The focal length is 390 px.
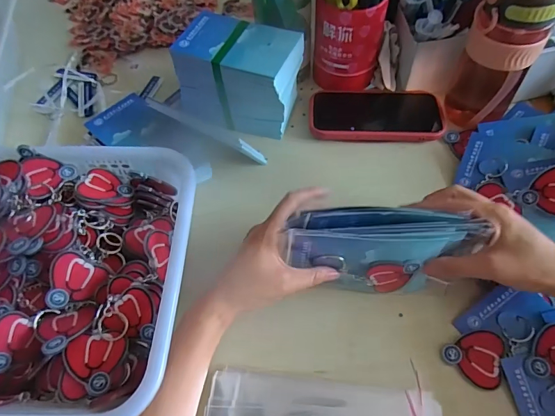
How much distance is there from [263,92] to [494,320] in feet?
1.13

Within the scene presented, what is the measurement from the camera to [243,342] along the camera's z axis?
1.204 ft

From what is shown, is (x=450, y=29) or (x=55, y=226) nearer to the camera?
(x=55, y=226)

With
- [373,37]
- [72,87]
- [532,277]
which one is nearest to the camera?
[532,277]

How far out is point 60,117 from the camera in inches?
21.32

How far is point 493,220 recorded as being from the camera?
34.5 centimetres

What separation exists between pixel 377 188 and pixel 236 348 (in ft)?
0.82

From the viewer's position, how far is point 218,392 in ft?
1.13

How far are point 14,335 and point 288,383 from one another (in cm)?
25.2

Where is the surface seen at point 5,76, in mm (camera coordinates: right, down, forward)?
(-367, -177, 525)

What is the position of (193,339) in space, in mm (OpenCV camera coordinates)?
(-70, 110, 322)

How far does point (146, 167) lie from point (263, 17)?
24.8 centimetres

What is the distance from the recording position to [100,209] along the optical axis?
40.3 cm

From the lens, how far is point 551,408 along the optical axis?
32.9 cm

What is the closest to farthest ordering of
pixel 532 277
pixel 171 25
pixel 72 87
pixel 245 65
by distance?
pixel 532 277 → pixel 245 65 → pixel 72 87 → pixel 171 25

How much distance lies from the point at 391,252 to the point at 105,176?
309mm

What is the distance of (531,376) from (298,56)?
0.41 metres

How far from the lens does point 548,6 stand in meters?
0.38

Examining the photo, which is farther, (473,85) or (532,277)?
(473,85)

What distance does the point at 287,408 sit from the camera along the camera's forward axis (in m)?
0.35

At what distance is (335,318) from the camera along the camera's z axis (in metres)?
0.38

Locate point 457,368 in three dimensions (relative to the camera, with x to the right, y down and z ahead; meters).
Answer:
(0.165, 0.147, 0.355)

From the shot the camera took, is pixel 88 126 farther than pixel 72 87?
No
